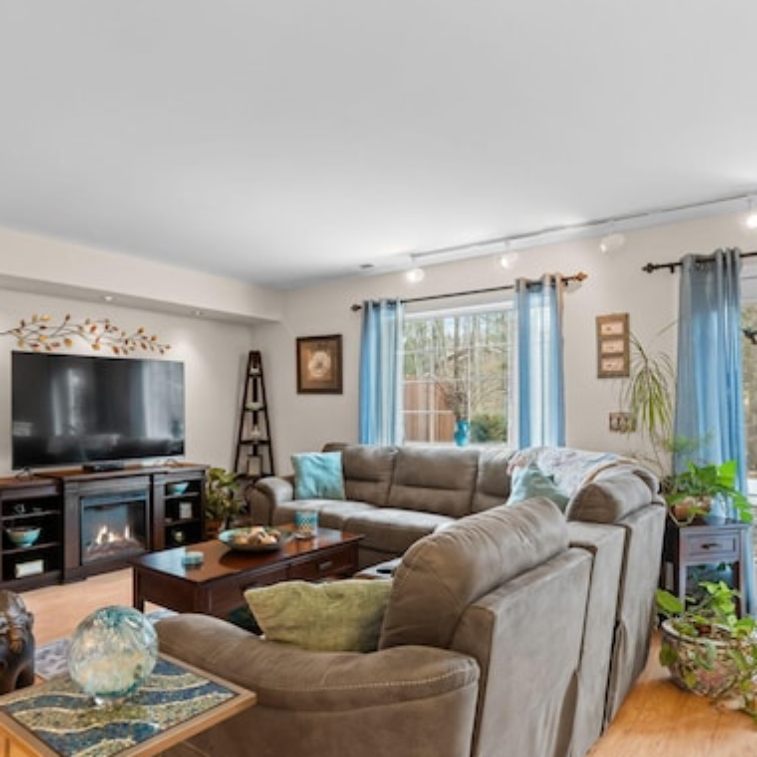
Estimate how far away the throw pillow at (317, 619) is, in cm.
149.1
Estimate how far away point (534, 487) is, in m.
3.77
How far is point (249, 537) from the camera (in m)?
3.23
